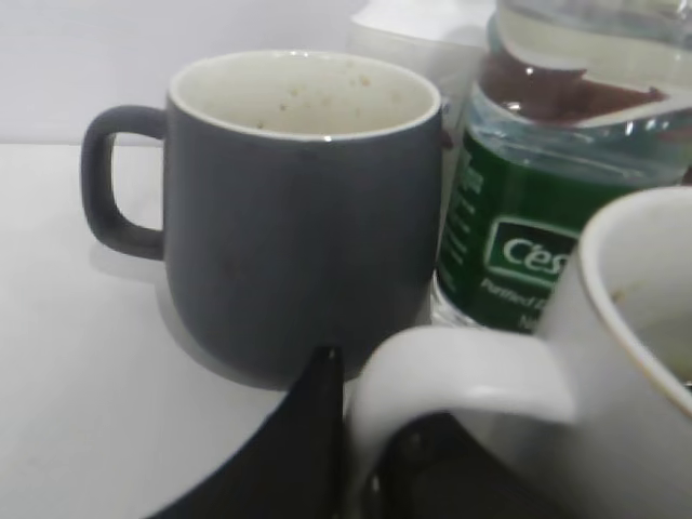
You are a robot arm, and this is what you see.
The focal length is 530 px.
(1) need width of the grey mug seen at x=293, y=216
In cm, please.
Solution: 12 cm.
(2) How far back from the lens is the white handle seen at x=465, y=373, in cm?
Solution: 8 cm.
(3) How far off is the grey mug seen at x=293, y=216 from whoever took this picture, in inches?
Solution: 5 in.
